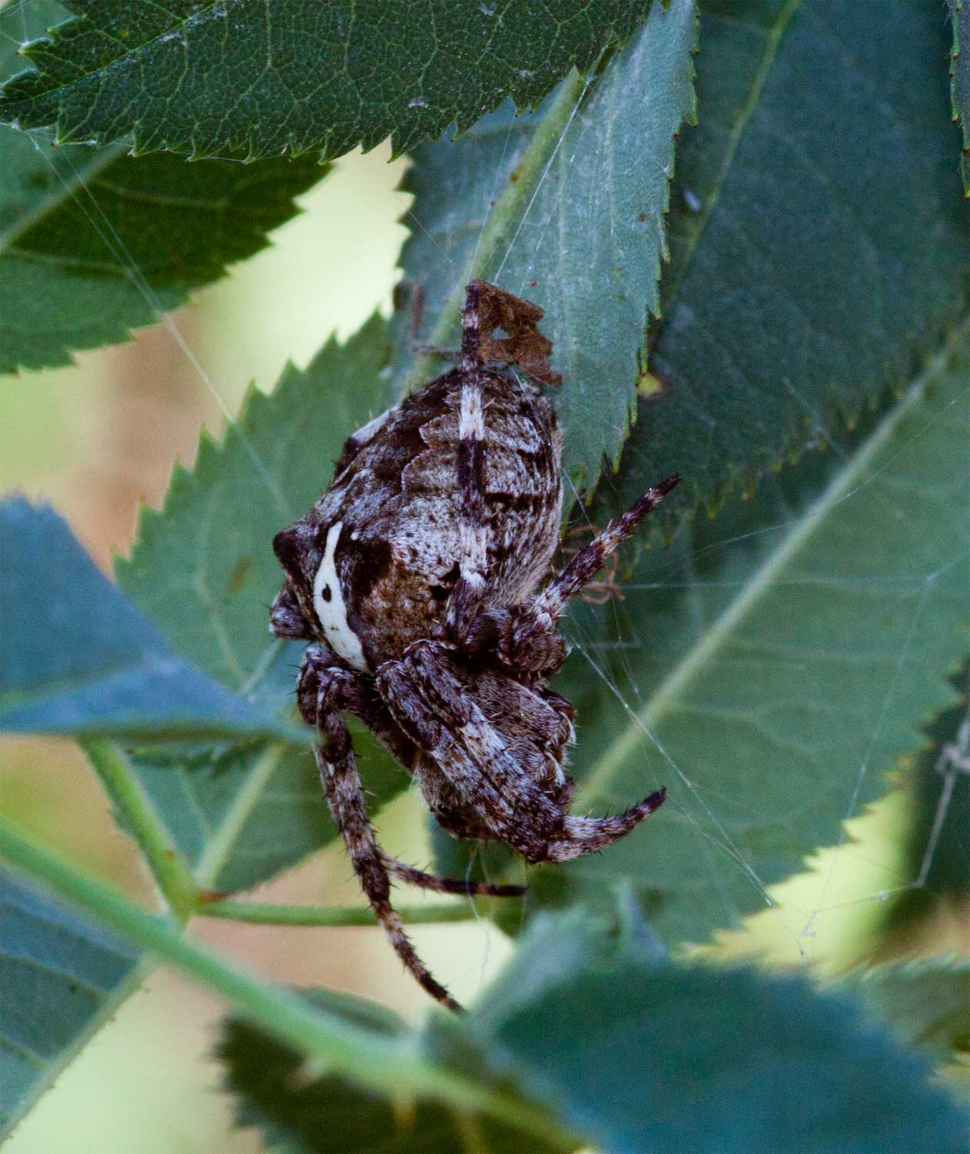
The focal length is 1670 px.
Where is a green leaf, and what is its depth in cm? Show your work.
Location: (233, 599)
Opposite edges: (219, 885), (288, 368)
Apparent size = sqrt((288 - 219)^2 + (885 - 368)^2) = 522 px
True size ≈ 1.9 cm
Depth = focal length * true size / apparent size = 1670 * 1.9 / 522 = 6.1 cm
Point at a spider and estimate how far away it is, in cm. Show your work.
Location: (449, 609)
Opposite edges: (438, 996), (472, 281)
Apparent size = sqrt((472 - 438)^2 + (996 - 281)^2) = 716 px
True size ≈ 2.4 cm
Depth = focal length * true size / apparent size = 1670 * 2.4 / 716 = 5.6 cm
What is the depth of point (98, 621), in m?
0.037
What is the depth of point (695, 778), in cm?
5.9
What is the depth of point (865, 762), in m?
0.058
